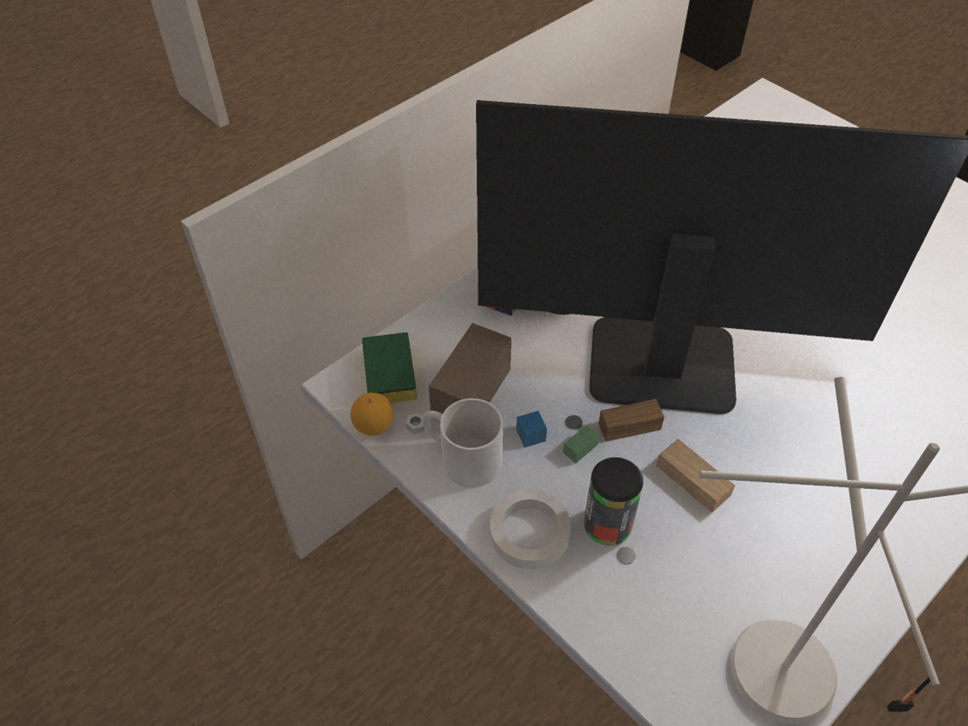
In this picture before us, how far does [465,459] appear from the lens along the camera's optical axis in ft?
4.046

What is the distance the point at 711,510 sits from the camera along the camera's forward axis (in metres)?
1.259

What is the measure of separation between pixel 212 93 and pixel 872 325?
2511 mm

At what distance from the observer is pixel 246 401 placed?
5.577 ft

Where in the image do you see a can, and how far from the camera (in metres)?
(612,500), 1.139 metres

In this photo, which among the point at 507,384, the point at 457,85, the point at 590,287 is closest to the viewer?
the point at 590,287

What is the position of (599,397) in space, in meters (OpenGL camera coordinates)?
(0.174, -0.051, -1.376)

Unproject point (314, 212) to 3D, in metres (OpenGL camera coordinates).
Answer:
(-0.283, 0.251, -1.529)

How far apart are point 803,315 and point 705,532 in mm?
338

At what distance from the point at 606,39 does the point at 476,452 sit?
1.008 m

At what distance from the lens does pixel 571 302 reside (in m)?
1.335

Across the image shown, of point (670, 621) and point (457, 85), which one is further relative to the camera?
point (457, 85)

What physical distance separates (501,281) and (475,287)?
0.217 meters

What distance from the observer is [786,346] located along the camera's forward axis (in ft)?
4.758

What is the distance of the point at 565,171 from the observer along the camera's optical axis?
1152 millimetres

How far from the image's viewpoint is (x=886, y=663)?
2024 mm

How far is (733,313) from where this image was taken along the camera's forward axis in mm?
1312

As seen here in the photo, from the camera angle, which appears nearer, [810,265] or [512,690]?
[810,265]
